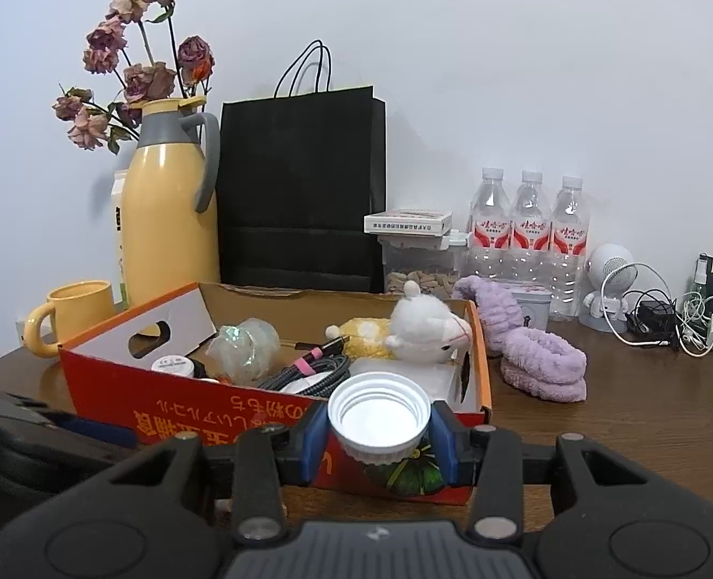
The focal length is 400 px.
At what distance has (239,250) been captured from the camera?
608 millimetres

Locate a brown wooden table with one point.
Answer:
(620, 445)

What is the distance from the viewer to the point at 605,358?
431 millimetres

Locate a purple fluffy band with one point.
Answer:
(535,357)

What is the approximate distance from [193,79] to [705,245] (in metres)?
0.85

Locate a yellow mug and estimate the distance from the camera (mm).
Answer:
(80, 308), 406 mm

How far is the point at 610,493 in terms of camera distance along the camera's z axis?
2.20 inches

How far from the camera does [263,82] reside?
64.4 centimetres

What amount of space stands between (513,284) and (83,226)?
957 millimetres

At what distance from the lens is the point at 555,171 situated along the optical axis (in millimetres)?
565

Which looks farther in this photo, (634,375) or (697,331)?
(697,331)

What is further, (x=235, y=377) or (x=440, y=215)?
(x=440, y=215)

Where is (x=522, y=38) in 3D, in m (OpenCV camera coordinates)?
(0.261, -0.417, 0.523)

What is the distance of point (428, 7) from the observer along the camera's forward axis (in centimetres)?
54.6

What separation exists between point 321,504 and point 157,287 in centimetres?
36.9

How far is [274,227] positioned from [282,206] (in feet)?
0.11

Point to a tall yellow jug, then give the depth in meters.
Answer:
(170, 217), 0.459 meters

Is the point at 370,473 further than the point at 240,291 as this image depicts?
No

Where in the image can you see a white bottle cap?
[378,421]

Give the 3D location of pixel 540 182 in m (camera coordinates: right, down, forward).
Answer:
(0.275, -0.166, 0.549)

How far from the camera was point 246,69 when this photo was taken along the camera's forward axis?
644mm

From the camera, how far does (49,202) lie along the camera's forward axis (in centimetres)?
84.3

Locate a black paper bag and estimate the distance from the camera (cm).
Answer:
[300,190], 56.4 cm
